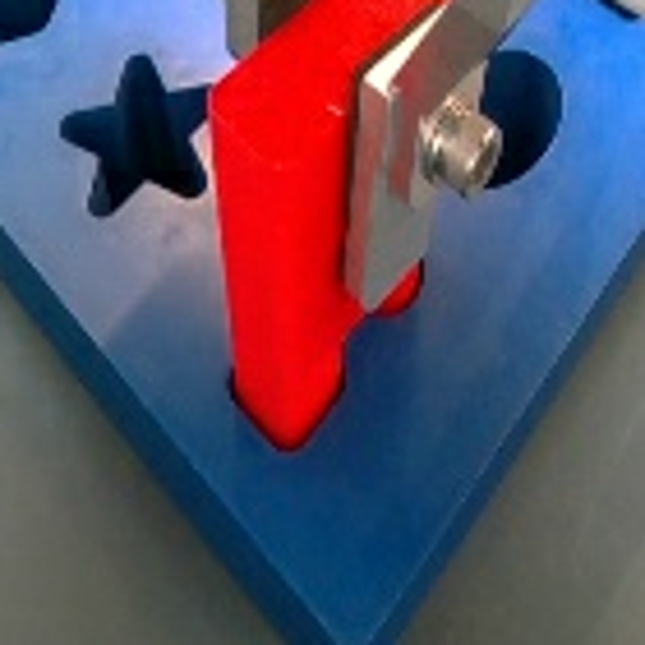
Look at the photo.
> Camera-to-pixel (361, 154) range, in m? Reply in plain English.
Measured from the camera, pixel (361, 154) is 0.119 metres away.
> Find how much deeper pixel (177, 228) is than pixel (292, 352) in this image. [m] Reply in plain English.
The range offset of pixel (177, 228) beyond pixel (292, 352) is 0.045 metres.
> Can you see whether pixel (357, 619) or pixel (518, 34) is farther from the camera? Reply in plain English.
Of pixel (357, 619) and pixel (518, 34), the more remote from the camera is pixel (518, 34).
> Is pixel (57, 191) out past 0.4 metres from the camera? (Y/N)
N.
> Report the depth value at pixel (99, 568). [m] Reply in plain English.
Pixel (99, 568) is at a depth of 0.199 metres.
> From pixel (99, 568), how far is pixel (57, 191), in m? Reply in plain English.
Going straight from pixel (99, 568) to pixel (57, 191) covers 0.079 metres.
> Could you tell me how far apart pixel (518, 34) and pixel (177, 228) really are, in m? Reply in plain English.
Going straight from pixel (518, 34) to pixel (177, 228) covers 0.109 metres.
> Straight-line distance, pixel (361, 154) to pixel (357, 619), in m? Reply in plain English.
Measured in 3D, the distance from pixel (361, 154) to pixel (357, 619) is 0.072 metres.
